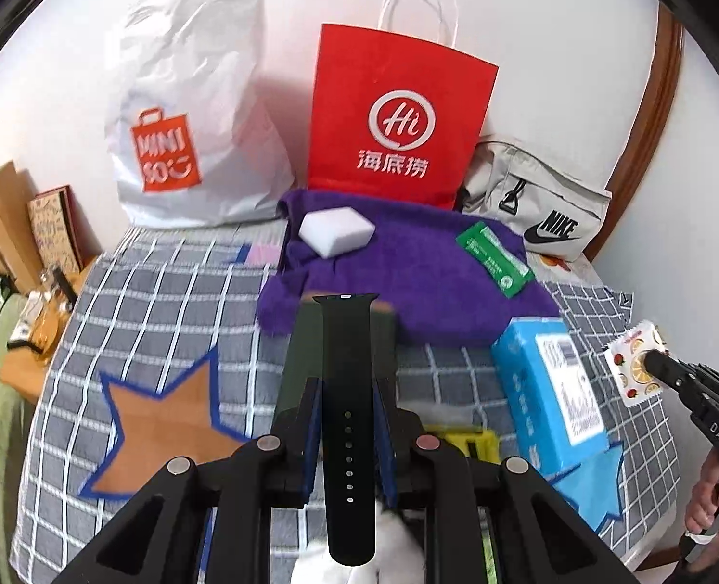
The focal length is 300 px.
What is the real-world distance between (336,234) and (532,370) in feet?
0.803

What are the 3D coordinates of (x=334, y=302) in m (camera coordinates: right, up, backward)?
(-0.011, -0.005, -0.131)

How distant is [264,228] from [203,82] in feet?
0.699

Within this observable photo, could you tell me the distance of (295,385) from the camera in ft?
0.596

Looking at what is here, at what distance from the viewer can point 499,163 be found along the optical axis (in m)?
0.397

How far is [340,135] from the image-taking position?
34.8cm

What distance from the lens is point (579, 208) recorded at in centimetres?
42.3

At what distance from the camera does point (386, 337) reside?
22.1 cm

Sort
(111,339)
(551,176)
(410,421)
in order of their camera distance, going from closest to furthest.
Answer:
1. (410,421)
2. (111,339)
3. (551,176)

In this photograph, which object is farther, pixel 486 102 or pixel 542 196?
pixel 542 196

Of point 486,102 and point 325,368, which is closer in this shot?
point 325,368

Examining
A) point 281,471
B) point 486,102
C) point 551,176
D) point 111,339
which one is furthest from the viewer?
point 551,176

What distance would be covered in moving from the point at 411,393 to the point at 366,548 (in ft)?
0.583

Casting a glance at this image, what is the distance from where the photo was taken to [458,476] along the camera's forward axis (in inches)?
2.37

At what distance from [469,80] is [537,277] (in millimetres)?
321

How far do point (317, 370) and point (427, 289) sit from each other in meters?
0.196

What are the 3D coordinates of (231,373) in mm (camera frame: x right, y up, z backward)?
(-112, -71, -236)

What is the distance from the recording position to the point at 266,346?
0.259 m

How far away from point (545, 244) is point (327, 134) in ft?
1.345

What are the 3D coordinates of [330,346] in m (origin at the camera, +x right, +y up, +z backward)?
(-0.012, -0.022, -0.120)

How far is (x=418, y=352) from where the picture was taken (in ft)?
0.943

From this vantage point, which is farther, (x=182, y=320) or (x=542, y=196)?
(x=542, y=196)

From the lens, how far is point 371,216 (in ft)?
1.357
